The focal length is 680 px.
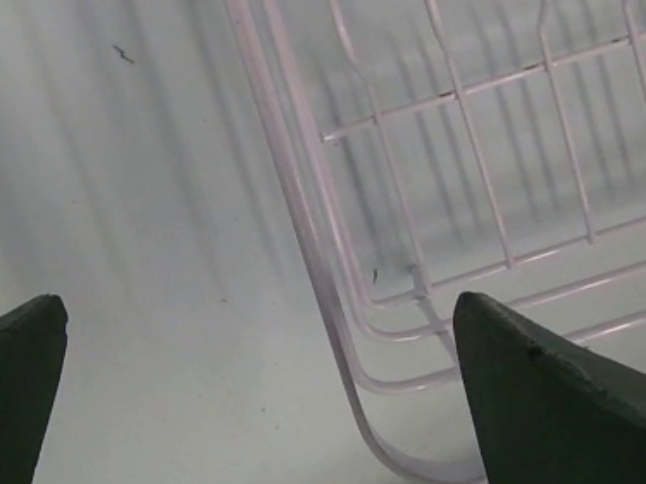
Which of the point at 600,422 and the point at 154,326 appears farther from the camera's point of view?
the point at 154,326

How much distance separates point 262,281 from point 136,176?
60 millimetres

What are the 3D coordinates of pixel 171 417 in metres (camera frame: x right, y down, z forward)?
(-0.058, 0.067, 0.254)

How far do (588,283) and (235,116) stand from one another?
0.146 metres

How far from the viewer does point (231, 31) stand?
0.238m

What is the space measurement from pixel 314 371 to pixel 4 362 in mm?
157

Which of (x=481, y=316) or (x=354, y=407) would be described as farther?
(x=354, y=407)

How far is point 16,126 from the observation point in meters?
0.235

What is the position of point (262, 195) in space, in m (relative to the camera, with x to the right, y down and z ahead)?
(-0.023, -0.017, 0.247)

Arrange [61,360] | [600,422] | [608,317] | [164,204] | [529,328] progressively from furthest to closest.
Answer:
[608,317] > [164,204] > [61,360] > [529,328] > [600,422]

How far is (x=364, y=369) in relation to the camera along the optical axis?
0.259 meters

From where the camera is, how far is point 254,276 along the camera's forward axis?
0.251 meters

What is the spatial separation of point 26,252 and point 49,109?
5.3 cm

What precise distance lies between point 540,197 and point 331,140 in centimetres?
8.0

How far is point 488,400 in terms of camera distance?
0.130 meters

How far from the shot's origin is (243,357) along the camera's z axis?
25.4 centimetres

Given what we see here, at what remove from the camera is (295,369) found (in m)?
0.257

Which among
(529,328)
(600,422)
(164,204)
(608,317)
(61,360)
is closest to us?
(600,422)

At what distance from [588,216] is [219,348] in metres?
0.146

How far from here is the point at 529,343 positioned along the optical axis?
0.112m

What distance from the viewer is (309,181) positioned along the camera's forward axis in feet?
0.812

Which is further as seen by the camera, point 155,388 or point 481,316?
point 155,388

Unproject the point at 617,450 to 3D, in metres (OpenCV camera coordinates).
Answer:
(0.035, 0.025, 0.083)
